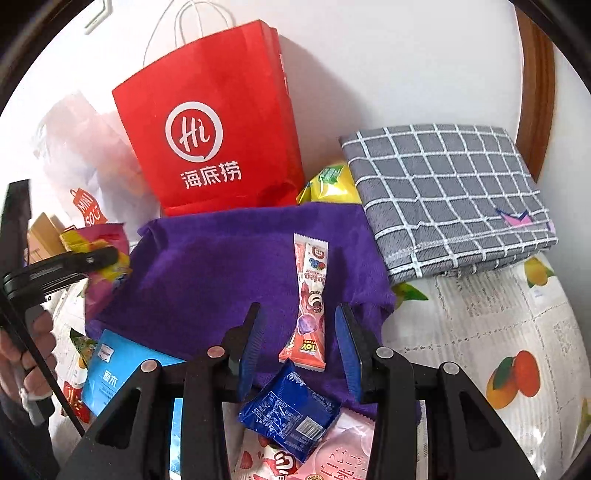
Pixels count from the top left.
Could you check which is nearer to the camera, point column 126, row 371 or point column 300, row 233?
point column 126, row 371
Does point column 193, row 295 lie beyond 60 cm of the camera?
no
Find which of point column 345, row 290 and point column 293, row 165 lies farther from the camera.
point column 293, row 165
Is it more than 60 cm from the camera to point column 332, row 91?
no
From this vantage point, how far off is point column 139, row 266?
approximately 27.9 cm
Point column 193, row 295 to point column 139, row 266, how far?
approximately 12.2 cm
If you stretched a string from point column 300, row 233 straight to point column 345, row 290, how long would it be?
approximately 10.0 cm
